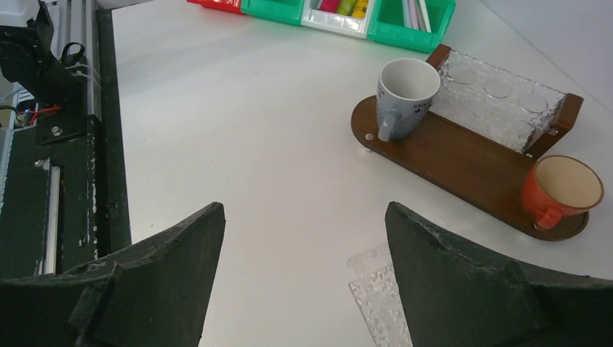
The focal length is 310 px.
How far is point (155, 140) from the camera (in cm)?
46.4
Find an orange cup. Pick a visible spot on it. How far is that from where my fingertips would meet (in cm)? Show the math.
Where the fingertips would meet: at (305, 209), depth ≈ 14.9 cm
Orange cup: at (562, 189), depth ≈ 32.2 cm
Forward = object depth − fingertip depth = 32.2 − 14.9 = 17.3 cm
Right of the fingertips ≈ 26.6 cm
Down from the fingertips ≈ 0.0 cm
Total distance = √(forward² + right² + down²) = √(17.3² + 26.6² + 0.0²) = 31.7 cm
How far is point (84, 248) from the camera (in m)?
0.381
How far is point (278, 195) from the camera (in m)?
0.410
